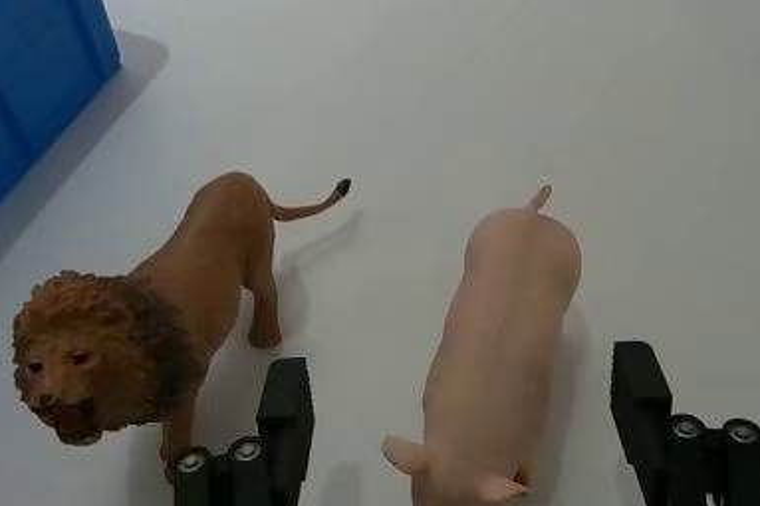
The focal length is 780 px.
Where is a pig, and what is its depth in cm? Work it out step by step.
Pixel: (489, 387)
Opposite edges: (440, 343), (550, 389)
Span in pixels = sqrt((550 - 440)**2 + (389 - 343)**2) = 119 px
Actual span ~ 2.7 cm
Depth = focal length * actual span / span in pixels = 780 * 2.7 / 119 = 17.7 cm
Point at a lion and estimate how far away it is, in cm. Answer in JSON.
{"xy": [114, 352], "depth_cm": 14.9}
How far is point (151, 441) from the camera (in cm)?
20.6
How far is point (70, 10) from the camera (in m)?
0.277
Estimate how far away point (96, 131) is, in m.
0.289
